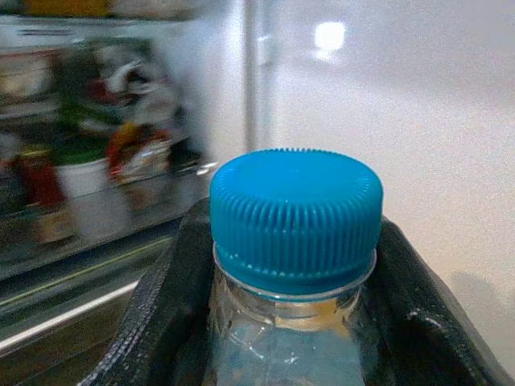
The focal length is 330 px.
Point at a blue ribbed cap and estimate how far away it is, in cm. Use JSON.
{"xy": [295, 213], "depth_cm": 5.7}
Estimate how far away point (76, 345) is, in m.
0.464
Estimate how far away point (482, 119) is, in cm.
25.3
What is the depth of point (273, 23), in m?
0.398
